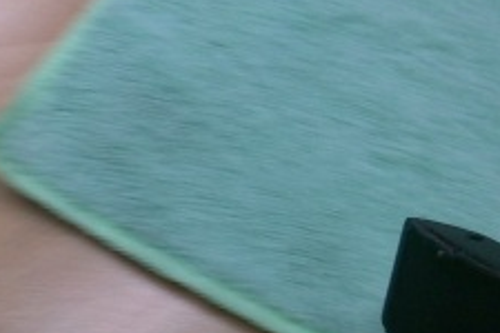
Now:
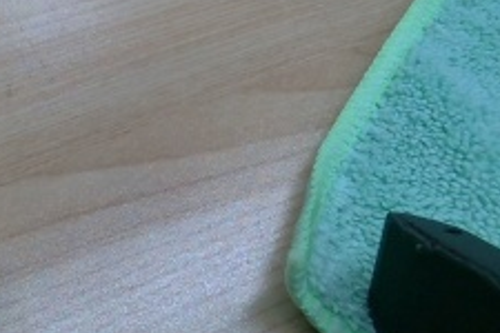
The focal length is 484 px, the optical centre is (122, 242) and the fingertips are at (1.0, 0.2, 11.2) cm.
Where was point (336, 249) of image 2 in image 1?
[34, 136]
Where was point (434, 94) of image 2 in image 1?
[121, 30]
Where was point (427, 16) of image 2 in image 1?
out of view
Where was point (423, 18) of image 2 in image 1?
out of view
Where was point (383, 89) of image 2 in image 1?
[86, 30]
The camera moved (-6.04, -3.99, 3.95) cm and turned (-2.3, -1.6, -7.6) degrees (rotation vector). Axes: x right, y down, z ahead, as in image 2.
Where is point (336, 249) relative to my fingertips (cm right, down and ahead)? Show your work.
In image 1: (34, 136)
Lens distortion: small
With the camera's turn undone = (34, 136) rotated by (2.3, 1.6, 7.6) degrees = (63, 106)
Shift in x = 63 − 336 = -273 px
Pixels from centre = 63 − 122 = -59 px
Depth = (focal length × move right − pixels from centre × move ahead) / shift = (484 × (-6.04) − (-59) × 3.95) / (-273) = (-2923.36 − (-233.05)) / (-273) = -2690.31 / (-273) = 9.9 cm
Right of the camera = (x − centre x) × depth / focal length = (336 − 122) × 9.9 / 484 = 4.4 cm
Down from the camera = (y − centre y) × depth / focal length = (249 − 242) × 9.9 / 484 = 0.1 cm
Offset = (right, down, depth) − fingertips = (4.4, 0.1, 9.9) − (1.0, 0.2, 11.2) = (3.4, -0.1, -1.3) cm
Is that point where the fingertips would close? maybe
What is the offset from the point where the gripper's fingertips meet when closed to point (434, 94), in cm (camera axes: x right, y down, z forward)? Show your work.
In image 1: (121, 30)
Lens distortion: small
With the camera's turn undone = (121, 30) rotated by (2.3, 1.6, 7.6) degrees = (165, 9)
Shift in x = 165 − 434 = -269 px
Pixels from centre = 165 − 122 = 43 px
Depth = (focal length × move right − pixels from centre × move ahead) / shift = (484 × (-6.04) − 43 × 3.95) / (-269) = (-2923.36 − 169.85) / (-269) = -3093.21 / (-269) = 11.5 cm
Right of the camera = (x − centre x) × depth / focal length = (434 − 122) × 11.5 / 484 = 7.4 cm
Down from the camera = (y − centre y) × depth / focal length = (94 − 242) × 11.5 / 484 = -3.5 cm
Offset = (right, down, depth) − fingertips = (7.4, -3.5, 11.5) − (1.0, 0.2, 11.2) = (6.4, -3.7, 0.3) cm
Is that point where the fingertips would close? no
